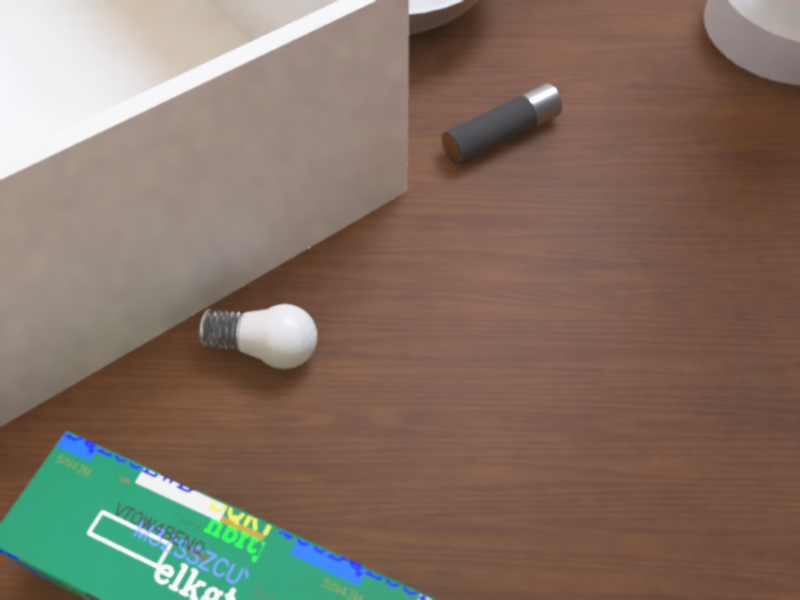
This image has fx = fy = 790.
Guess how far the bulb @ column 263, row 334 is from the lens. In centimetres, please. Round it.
33

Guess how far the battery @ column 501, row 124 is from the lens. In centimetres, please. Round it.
40

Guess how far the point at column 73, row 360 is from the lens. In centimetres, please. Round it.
33

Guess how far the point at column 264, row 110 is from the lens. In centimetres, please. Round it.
30

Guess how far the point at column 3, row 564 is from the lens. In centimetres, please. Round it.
30

